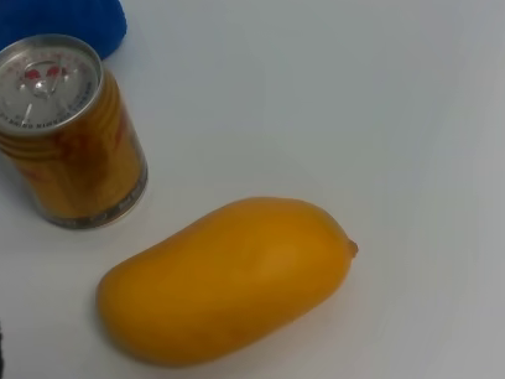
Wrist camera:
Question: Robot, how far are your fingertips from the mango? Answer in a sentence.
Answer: From the fingertips, the distance to the mango comes to 9.1 in.

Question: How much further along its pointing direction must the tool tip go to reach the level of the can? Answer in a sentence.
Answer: In the gripper's forward direction, the gap from the tips to the can measures 9.3 in.

